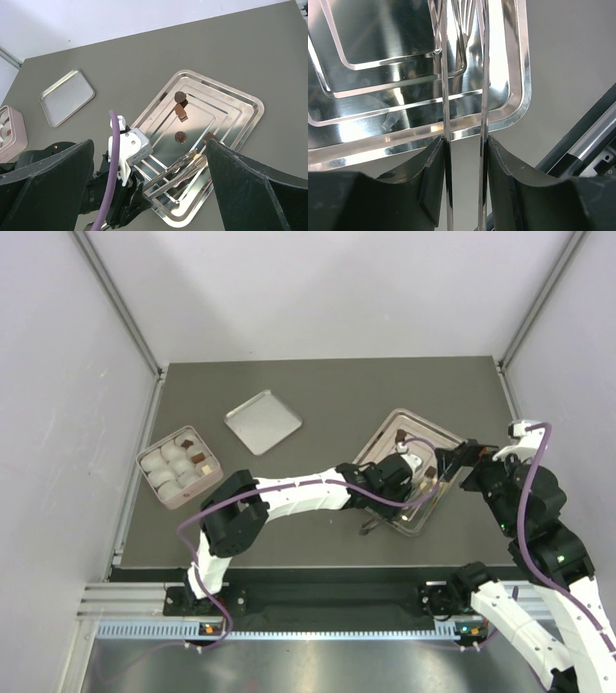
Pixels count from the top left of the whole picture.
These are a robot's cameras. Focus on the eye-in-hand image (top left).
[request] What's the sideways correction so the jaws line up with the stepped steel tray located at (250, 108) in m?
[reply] Right 0.235m
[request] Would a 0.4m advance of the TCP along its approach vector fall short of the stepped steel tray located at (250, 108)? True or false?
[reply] False
